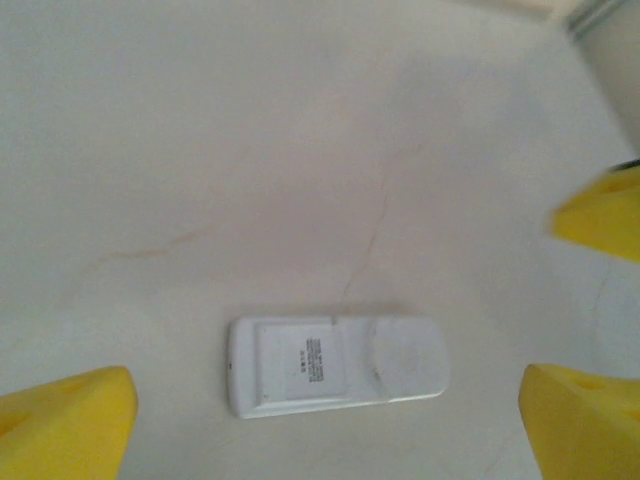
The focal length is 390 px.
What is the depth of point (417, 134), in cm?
36.8
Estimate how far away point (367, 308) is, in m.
0.277
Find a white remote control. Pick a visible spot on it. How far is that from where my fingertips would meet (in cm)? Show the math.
Where the fingertips would meet: at (327, 385), depth ≈ 9.4 cm
White remote control: at (292, 364), depth ≈ 22.2 cm
Ahead = object depth - fingertip depth = 22.2 - 9.4 = 12.8 cm
Right of the fingertips ≈ -1.7 cm
Down from the fingertips ≈ 3.6 cm
Total distance = sqrt(ahead^2 + right^2 + down^2) = sqrt(12.8^2 + (-1.7)^2 + 3.6^2) = 13.4 cm
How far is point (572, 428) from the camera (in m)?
0.076
